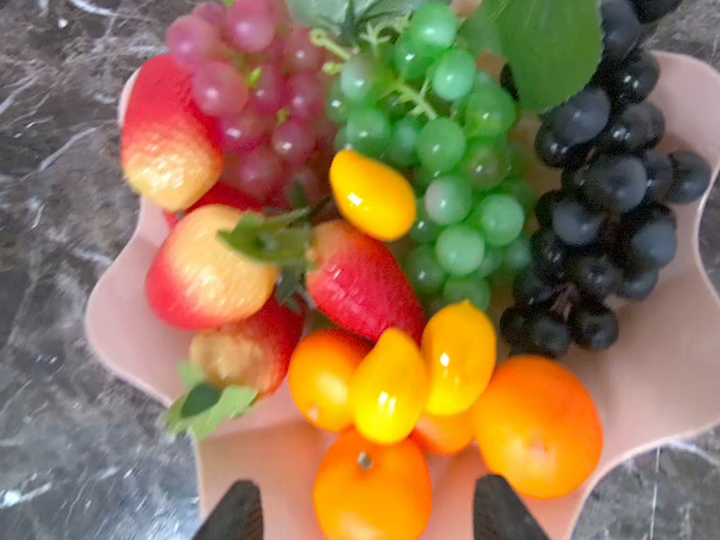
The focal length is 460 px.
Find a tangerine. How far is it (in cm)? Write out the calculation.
Pixel: (370, 505)
Endpoints: (313, 489), (432, 507)
Span in pixels = sqrt((432 - 313)**2 + (507 - 489)**2) = 120 px
Physical span ~ 4.2 cm
Distance = focal length * physical span / span in pixels = 460 * 4.2 / 120 = 16.1 cm
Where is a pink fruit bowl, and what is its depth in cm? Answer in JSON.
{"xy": [670, 375], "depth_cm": 16.2}
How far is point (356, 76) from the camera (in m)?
0.181
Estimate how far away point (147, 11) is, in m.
0.287
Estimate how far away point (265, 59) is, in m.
0.178
